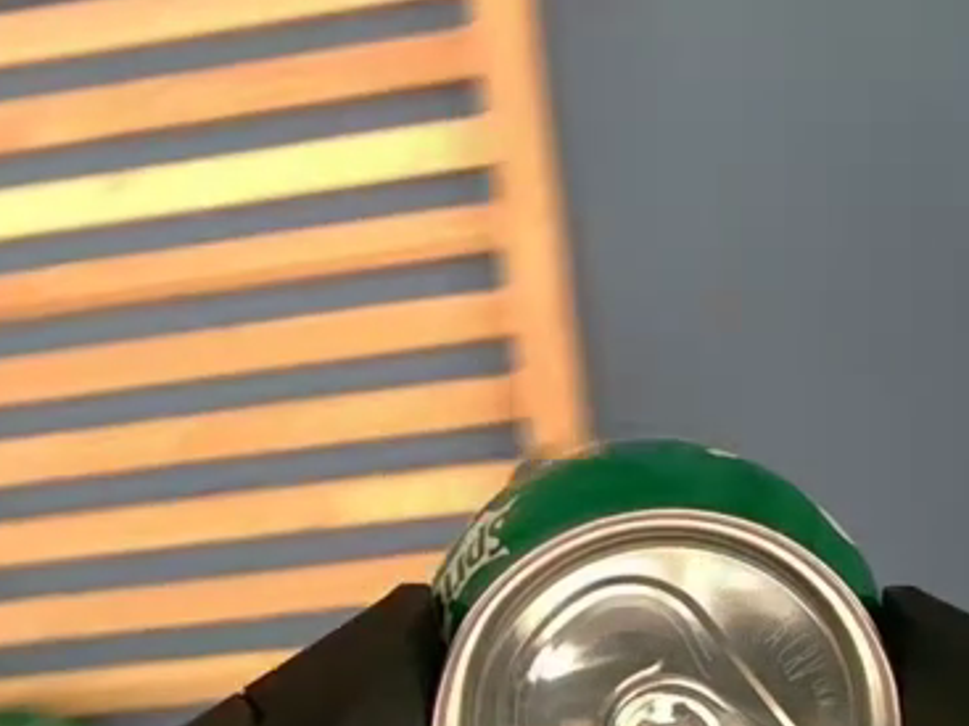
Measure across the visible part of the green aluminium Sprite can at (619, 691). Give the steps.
Physical span ≈ 4.9 cm
Endpoints: (442, 691), (893, 691)
Apparent span = 893 - 442 = 451 px
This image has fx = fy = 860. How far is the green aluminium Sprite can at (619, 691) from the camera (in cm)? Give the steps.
Distance from the camera = focal length · physical span / apparent span = 860 · 4.9 / 451 = 9.3 cm
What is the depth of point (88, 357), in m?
0.289
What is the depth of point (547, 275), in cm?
26.3
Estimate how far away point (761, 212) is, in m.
0.272
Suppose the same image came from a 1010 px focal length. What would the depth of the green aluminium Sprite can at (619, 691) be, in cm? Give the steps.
Distance from the camera = focal length · physical span / apparent span = 1010 · 4.9 / 451 = 11.0 cm
